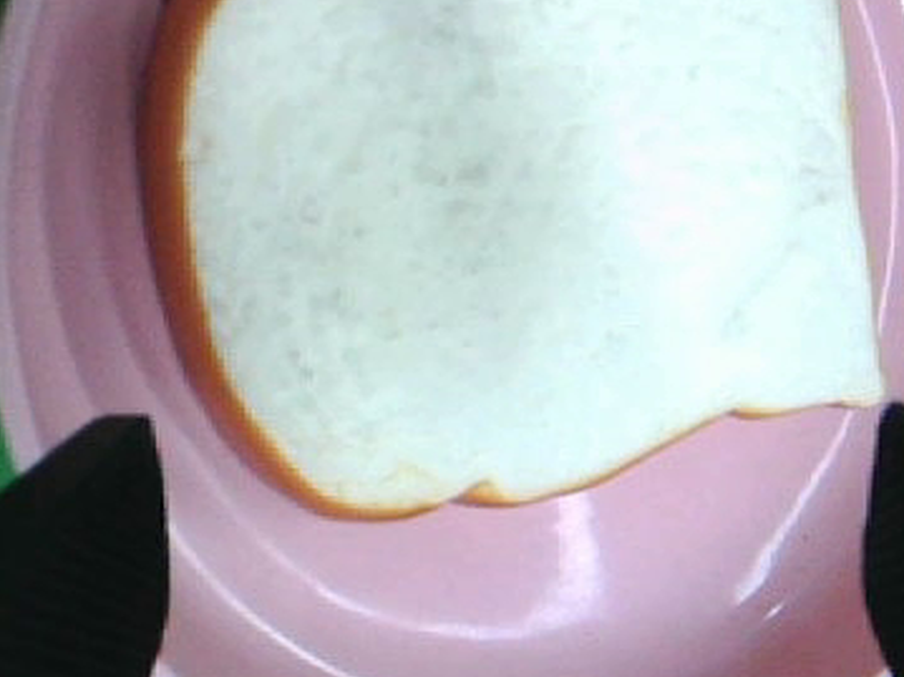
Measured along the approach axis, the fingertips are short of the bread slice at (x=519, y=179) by 0.09 m.
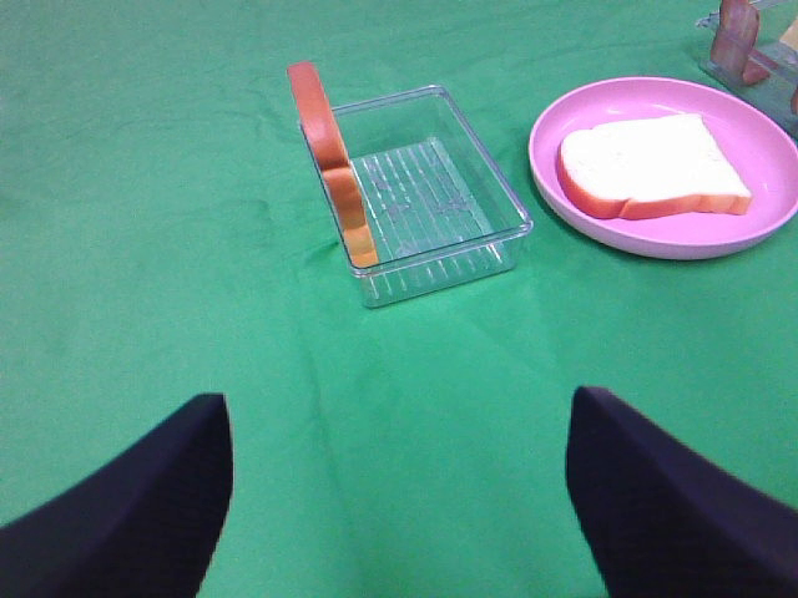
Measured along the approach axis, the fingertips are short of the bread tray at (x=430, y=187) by 0.42 m.
